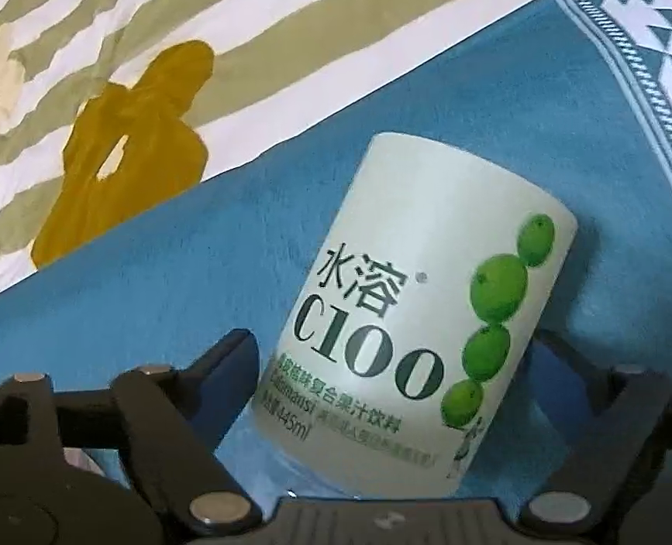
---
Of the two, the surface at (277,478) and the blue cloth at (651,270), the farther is the surface at (277,478).
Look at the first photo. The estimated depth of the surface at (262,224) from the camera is 8.9 in.
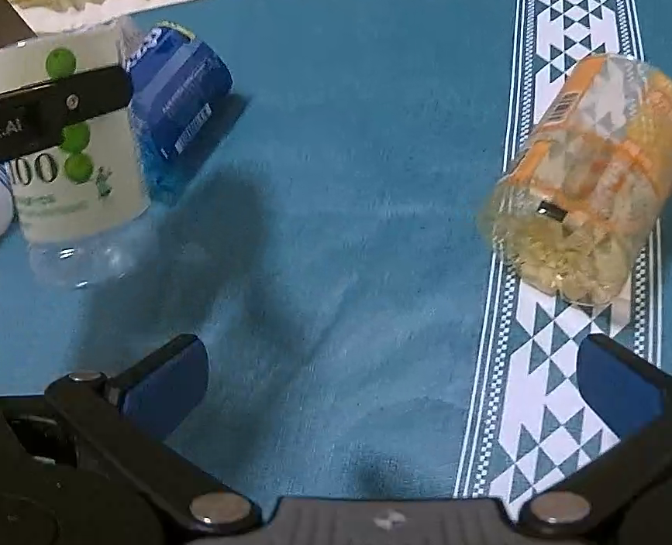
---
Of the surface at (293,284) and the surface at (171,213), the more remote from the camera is the surface at (171,213).
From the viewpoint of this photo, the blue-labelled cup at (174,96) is 11.9 in away.
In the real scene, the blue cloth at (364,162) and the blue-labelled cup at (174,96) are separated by 4.5 in, point to point.
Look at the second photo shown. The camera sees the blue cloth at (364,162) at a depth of 11.2 in.
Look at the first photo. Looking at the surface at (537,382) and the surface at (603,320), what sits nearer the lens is the surface at (537,382).
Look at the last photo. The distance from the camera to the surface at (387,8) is 13.4 in.
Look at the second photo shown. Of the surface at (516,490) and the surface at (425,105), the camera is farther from the surface at (425,105).
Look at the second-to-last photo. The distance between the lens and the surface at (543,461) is 6.3 in.
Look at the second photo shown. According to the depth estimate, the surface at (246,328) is 10.4 in from the camera.
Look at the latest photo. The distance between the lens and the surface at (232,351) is 10.3 in.
